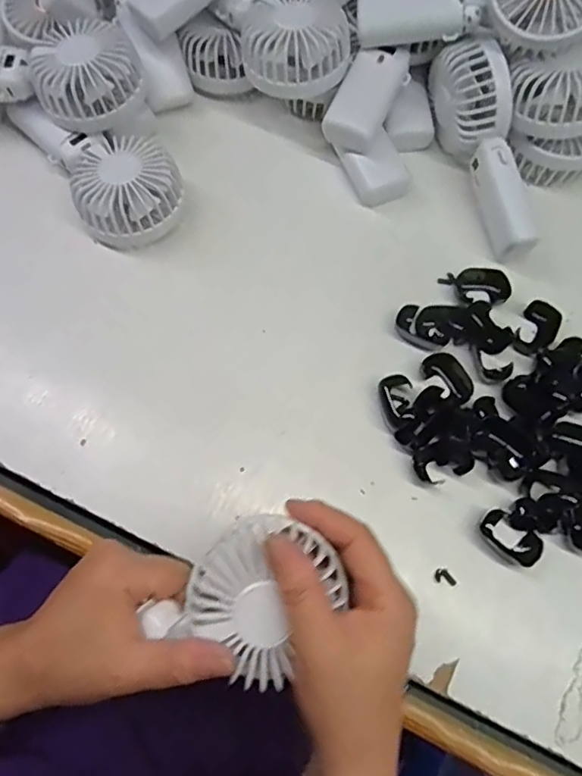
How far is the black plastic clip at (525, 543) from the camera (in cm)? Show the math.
Opposite edges: (483, 517), (539, 560)
Real size ≈ 4.8 cm
Apparent size = sqrt((539 - 483)^2 + (560 - 517)^2) = 71 px
Focal length ≈ 570 px
Depth = focal length * real size / apparent size = 570 * 4.8 / 71 = 38.5 cm
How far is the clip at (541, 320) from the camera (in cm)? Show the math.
Opposite edges: (547, 302), (527, 356)
Real size ≈ 4.4 cm
Apparent size = sqrt((547 - 527)^2 + (356 - 302)^2) = 58 px
Depth = focal length * real size / apparent size = 570 * 4.4 / 58 = 43.2 cm
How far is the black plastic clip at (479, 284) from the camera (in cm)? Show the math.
Opposite edges: (437, 281), (511, 289)
Real size ≈ 6.0 cm
Apparent size = sqrt((511 - 437)^2 + (289 - 281)^2) = 74 px
Depth = focal length * real size / apparent size = 570 * 6.0 / 74 = 46.2 cm
